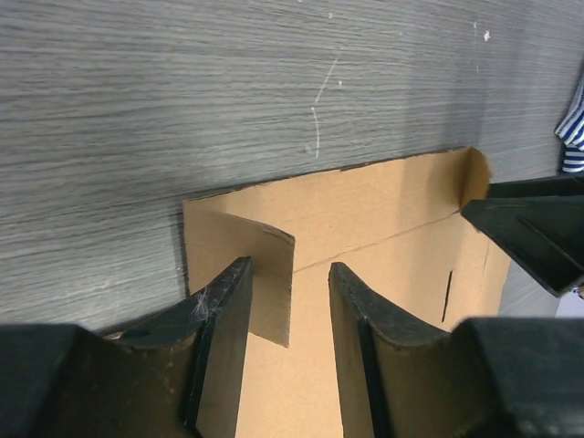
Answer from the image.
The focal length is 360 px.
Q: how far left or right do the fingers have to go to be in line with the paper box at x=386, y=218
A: Just about 71 mm right.
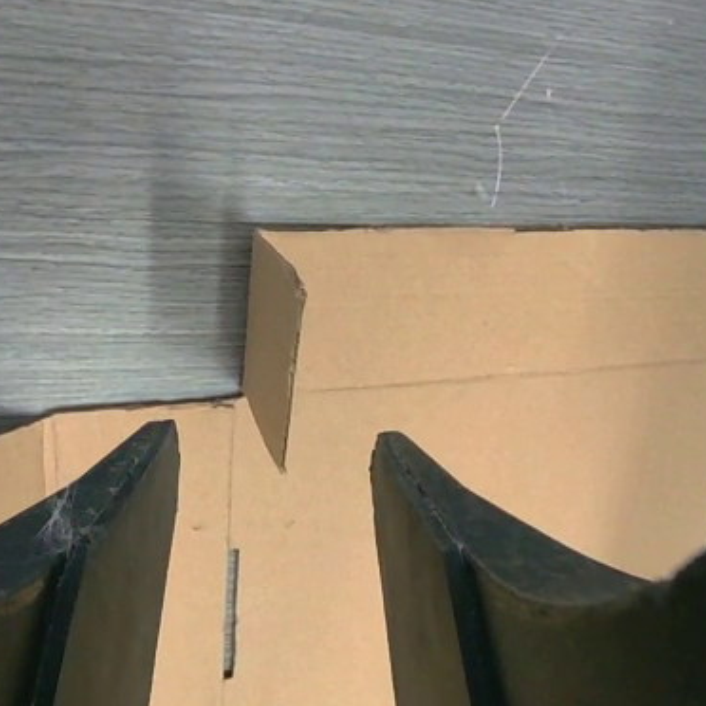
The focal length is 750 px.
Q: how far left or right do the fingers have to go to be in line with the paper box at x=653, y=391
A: Just about 169 mm right.
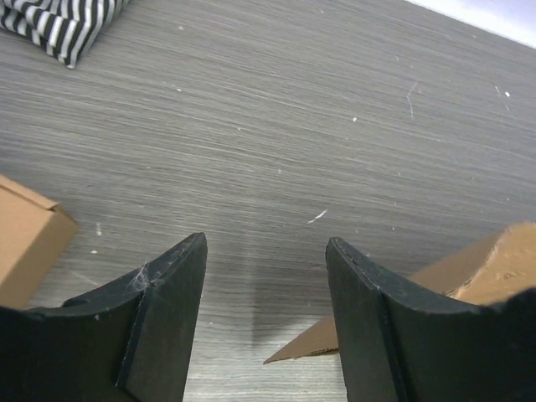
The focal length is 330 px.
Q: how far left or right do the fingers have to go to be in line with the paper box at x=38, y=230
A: Just about 130 mm left.
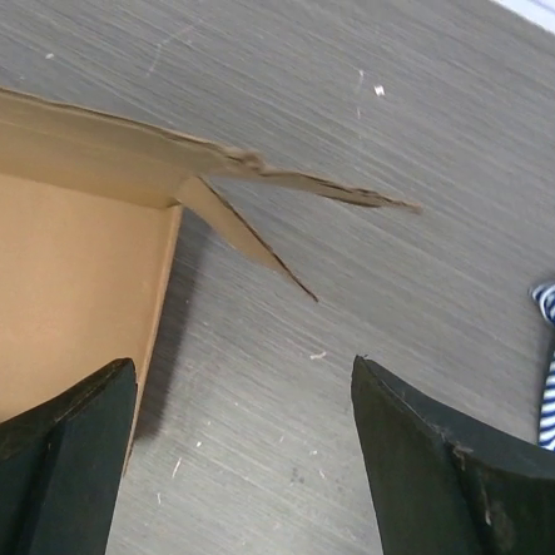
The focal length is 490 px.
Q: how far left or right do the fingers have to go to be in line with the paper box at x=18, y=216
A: Just about 158 mm left.
